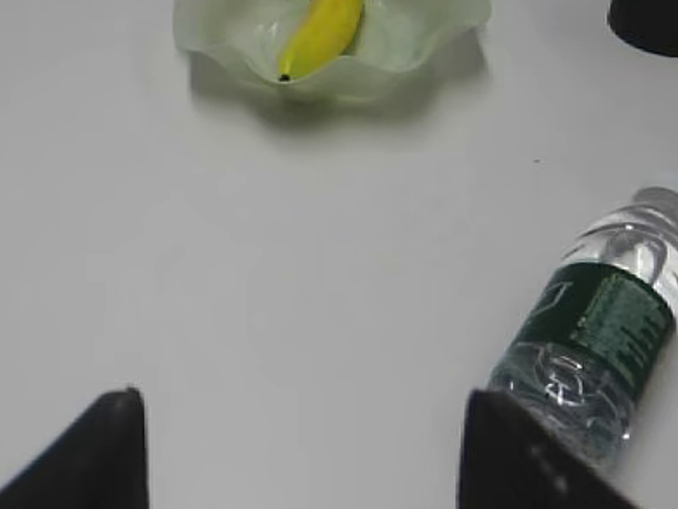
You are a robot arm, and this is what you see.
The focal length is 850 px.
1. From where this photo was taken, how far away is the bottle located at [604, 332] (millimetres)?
372 mm
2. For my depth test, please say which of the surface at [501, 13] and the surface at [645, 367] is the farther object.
the surface at [501, 13]
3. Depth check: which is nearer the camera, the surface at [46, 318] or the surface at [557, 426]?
the surface at [557, 426]
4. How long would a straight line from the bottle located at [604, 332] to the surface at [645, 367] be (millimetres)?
23 mm
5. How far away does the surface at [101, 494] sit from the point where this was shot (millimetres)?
96 mm
